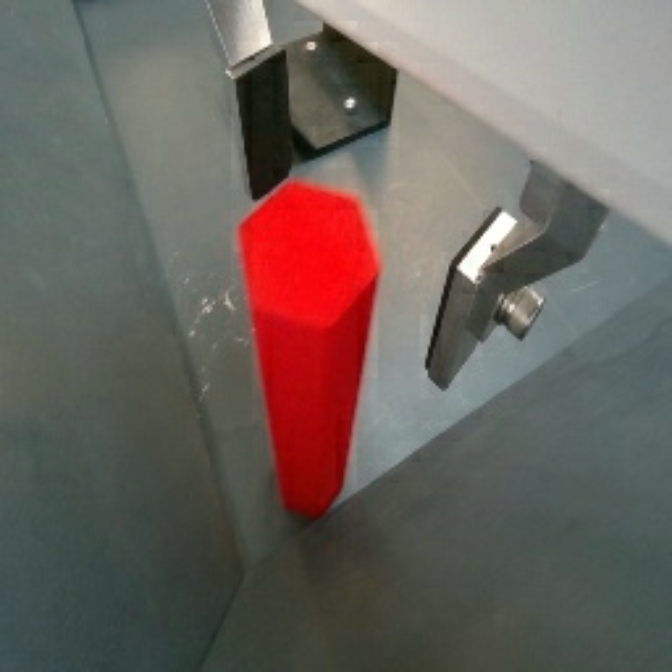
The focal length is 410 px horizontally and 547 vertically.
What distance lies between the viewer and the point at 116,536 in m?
0.174

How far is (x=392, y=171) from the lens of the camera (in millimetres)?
346

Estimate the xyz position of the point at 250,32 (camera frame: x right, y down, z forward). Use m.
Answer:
(-0.023, -0.066, 0.118)

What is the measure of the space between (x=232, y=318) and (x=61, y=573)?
0.154 metres

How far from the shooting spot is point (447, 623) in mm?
143

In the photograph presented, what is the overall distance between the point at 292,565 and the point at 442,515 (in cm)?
7.5

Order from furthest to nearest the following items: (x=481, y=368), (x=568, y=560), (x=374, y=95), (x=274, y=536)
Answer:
(x=374, y=95), (x=481, y=368), (x=274, y=536), (x=568, y=560)

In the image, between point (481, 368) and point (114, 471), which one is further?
point (481, 368)

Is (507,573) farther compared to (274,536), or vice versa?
(274,536)

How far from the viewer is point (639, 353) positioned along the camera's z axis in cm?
23.5

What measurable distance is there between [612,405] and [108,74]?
45.3cm

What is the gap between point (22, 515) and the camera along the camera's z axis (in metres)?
0.154

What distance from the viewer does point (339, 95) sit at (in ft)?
1.226

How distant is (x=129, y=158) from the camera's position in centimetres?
34.3

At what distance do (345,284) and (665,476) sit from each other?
5.74 inches

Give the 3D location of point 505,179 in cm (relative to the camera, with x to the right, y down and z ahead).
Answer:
(15.1, -10.0, 34.8)

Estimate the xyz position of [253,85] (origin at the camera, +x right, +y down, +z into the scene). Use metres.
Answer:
(-0.022, -0.056, 0.122)

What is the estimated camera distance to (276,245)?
0.110 metres

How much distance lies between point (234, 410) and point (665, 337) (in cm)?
26.0

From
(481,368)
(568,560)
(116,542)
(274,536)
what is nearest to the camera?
(568,560)

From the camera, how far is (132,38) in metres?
0.414

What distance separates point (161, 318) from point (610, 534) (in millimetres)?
247

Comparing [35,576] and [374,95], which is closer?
[35,576]
